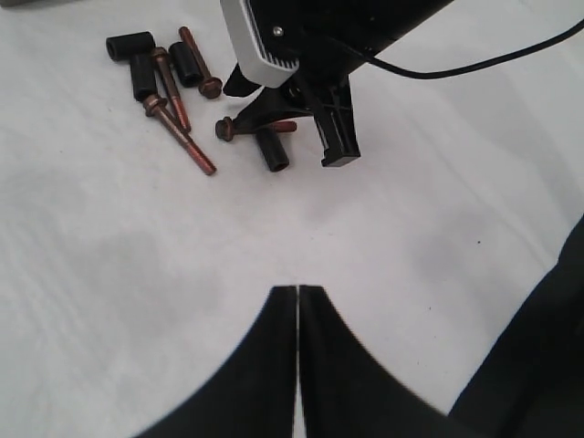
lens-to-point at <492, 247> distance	44.5 cm
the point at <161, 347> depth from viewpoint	28.6 cm
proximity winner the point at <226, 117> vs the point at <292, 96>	the point at <292, 96>
